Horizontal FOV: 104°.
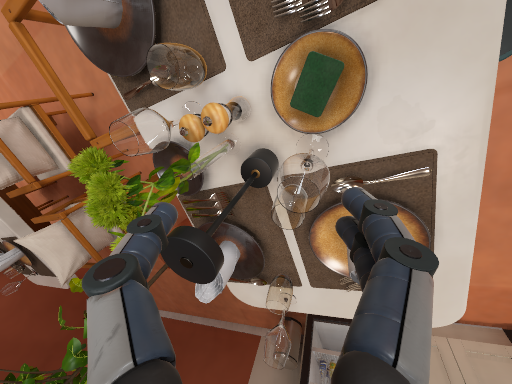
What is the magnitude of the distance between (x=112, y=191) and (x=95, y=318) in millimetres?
187

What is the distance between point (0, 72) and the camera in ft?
5.729

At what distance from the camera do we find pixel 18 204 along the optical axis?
1708 mm

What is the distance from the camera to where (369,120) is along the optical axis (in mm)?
395

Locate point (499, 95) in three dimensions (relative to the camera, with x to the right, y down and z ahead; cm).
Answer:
(102.4, -40.6, 84.4)

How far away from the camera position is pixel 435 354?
4.398 feet

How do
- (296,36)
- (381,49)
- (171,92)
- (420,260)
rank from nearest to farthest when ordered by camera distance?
(420,260) < (381,49) < (296,36) < (171,92)

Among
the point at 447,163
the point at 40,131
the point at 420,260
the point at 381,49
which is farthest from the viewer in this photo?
the point at 40,131

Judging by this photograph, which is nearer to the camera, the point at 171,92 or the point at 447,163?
the point at 447,163

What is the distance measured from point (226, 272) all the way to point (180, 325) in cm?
299.8

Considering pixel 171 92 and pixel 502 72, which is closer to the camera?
pixel 171 92

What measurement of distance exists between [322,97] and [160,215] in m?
0.364

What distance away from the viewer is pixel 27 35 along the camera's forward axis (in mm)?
683

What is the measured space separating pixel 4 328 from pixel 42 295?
427 millimetres

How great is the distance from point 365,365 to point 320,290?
2.424 ft

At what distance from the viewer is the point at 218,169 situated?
0.572 meters

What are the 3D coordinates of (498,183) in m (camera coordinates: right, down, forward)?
(1.200, -0.042, 0.993)

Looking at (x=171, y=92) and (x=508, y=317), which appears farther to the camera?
(x=508, y=317)

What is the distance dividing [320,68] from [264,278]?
2.208 feet

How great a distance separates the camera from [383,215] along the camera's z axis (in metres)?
0.085

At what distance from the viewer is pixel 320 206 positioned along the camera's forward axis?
52.1 centimetres

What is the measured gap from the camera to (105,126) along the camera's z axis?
1.659 metres

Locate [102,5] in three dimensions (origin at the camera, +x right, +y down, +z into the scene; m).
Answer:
(-0.304, -0.369, 0.397)
